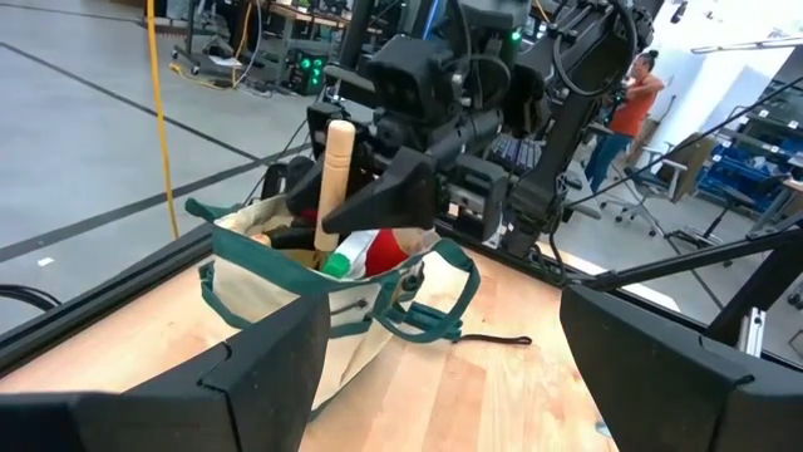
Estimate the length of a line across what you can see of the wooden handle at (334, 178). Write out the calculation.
True size ≈ 8.4 cm
Edges: (326, 249), (342, 121)
Apparent size = √((342 − 326)² + (249 − 121)²) = 129 px
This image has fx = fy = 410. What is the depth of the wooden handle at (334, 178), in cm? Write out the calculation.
Distance from the camera = focal length × true size ÷ apparent size = 410 × 8.4 ÷ 129 = 26.7 cm
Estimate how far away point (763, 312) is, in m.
0.619
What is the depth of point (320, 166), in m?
0.286
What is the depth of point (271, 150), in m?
3.065
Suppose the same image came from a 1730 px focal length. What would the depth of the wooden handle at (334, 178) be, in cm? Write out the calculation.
Distance from the camera = focal length × true size ÷ apparent size = 1730 × 8.4 ÷ 129 = 112.7 cm
